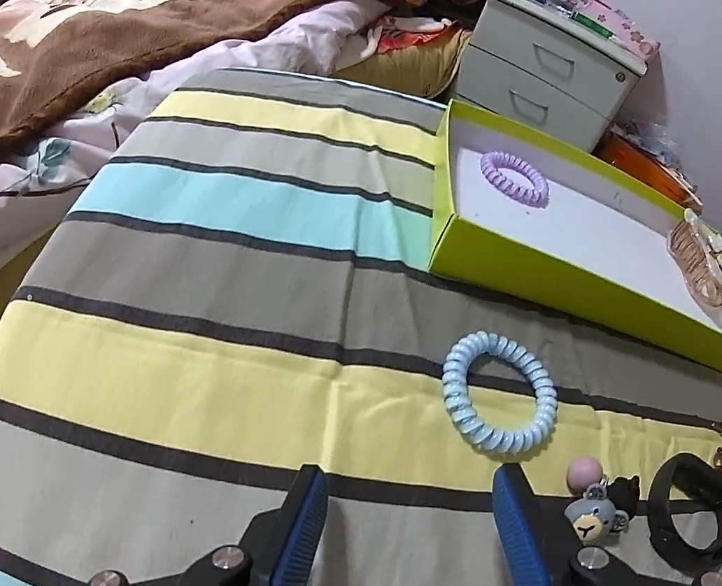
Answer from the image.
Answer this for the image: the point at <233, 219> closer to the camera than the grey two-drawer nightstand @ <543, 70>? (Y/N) Y
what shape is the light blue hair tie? It's a round ring made of a coiled spiral cord.
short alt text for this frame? Gripper over a striped cloth with coil hair ties
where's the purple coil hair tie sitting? It's inside the lime-green box, near its left end.
